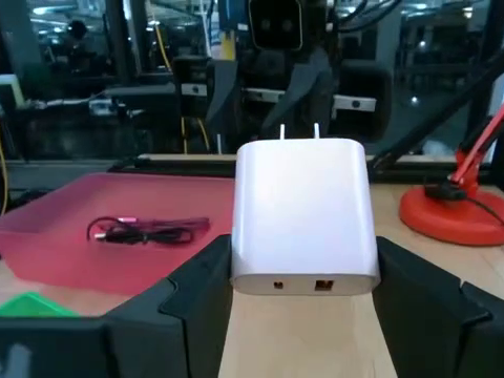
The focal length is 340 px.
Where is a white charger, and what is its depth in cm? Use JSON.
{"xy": [302, 231], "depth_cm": 9.2}
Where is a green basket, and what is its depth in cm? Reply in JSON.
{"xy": [29, 305], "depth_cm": 26.7}
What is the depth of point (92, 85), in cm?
325.0
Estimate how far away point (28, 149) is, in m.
3.42
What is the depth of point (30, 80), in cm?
324.1
